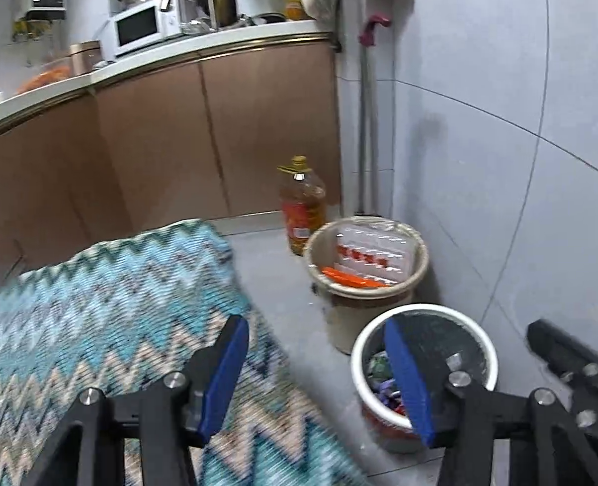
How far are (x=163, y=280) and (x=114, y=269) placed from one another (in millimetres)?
99

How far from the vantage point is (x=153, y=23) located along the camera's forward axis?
1113 millimetres

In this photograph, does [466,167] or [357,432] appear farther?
[357,432]

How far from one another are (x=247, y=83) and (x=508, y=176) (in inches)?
33.44

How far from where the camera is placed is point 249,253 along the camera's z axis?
116.0 cm

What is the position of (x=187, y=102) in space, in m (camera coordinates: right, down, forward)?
(-0.395, -0.487, 0.935)

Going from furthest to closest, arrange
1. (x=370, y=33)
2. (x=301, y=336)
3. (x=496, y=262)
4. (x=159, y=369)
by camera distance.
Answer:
(x=301, y=336), (x=370, y=33), (x=496, y=262), (x=159, y=369)

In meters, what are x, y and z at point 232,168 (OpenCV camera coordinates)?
(-0.250, -0.274, 1.097)

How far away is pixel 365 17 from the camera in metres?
0.518

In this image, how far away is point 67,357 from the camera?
253 mm

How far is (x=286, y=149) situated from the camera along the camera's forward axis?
1070 millimetres

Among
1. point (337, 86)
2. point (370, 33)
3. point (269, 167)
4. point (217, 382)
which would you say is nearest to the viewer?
point (217, 382)

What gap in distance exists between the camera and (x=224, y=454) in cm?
17.8

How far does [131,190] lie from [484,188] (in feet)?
3.966

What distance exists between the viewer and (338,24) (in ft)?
2.356

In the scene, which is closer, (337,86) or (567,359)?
(567,359)

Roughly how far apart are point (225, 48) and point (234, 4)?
0.616m

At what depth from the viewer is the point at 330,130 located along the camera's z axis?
1037 mm

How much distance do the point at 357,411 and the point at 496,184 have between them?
560 mm

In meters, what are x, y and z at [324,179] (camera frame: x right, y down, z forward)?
(0.098, -0.244, 1.150)

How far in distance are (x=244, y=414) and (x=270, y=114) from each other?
97.4cm

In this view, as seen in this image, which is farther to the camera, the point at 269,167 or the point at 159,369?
the point at 269,167

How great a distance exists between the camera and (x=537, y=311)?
13.60 inches
